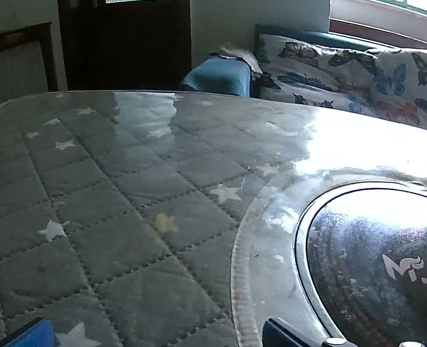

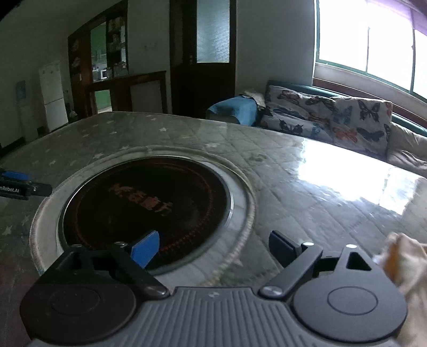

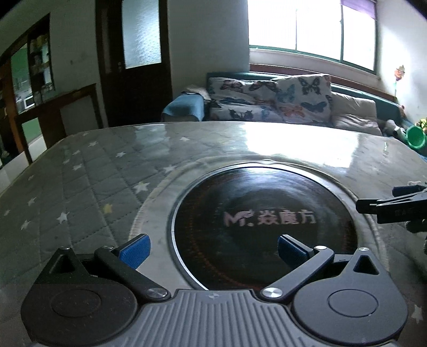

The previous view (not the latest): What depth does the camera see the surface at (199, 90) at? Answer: The depth is 231.3 centimeters.
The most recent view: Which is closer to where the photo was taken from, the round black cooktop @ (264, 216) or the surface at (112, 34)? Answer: I'd say the round black cooktop @ (264, 216).
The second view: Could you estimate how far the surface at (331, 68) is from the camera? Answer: Maybe 174.7 centimeters.
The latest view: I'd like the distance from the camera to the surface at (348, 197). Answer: That's 25.8 centimeters.
